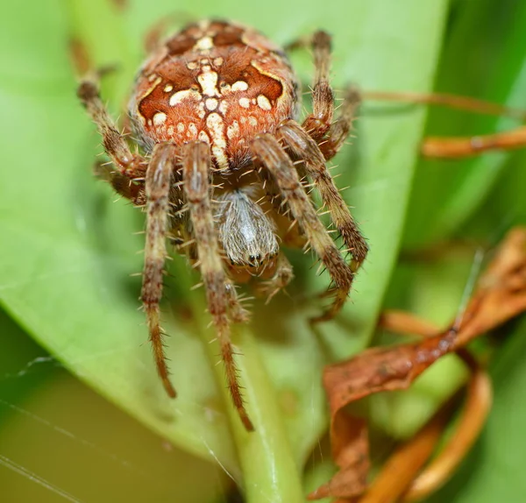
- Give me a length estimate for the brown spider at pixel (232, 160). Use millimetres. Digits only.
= 25
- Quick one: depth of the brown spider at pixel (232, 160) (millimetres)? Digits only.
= 60
